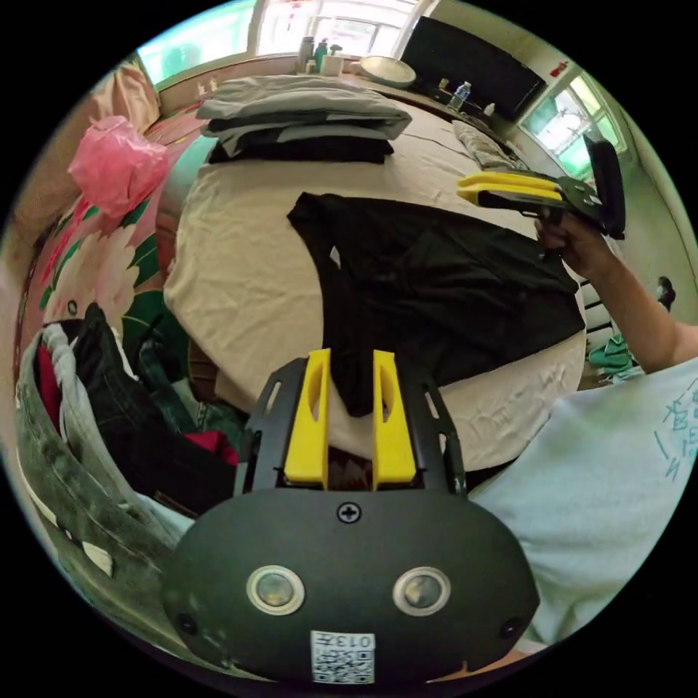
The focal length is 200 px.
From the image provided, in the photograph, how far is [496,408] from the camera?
0.832ft

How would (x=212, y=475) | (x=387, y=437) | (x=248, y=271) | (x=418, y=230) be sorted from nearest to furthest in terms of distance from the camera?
(x=387, y=437) < (x=212, y=475) < (x=248, y=271) < (x=418, y=230)

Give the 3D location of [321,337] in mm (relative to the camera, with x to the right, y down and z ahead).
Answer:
(-33, -18, 215)

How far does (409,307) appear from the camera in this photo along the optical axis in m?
0.235

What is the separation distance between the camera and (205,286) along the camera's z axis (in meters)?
0.193

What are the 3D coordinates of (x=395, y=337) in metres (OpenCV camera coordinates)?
(0.049, -0.020, 0.230)

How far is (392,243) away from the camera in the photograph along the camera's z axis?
24.6 centimetres

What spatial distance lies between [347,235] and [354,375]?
171mm

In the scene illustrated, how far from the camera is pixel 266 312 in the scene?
20.5cm

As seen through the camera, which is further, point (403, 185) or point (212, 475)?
point (403, 185)

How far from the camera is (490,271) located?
278 millimetres

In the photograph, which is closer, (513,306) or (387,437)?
(387,437)

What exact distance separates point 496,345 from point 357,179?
1.131ft

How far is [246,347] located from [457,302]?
0.267 m

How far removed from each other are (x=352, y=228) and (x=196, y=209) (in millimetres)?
239

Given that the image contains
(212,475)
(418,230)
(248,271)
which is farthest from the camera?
(418,230)

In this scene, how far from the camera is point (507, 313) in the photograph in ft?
0.917

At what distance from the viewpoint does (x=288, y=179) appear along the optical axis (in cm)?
24.2

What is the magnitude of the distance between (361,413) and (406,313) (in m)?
0.126

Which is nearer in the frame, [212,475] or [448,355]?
[212,475]

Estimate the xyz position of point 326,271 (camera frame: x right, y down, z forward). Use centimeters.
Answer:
(-3.0, -9.5, 22.5)

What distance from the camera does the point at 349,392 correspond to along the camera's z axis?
8.46 inches

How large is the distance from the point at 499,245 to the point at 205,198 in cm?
52.9
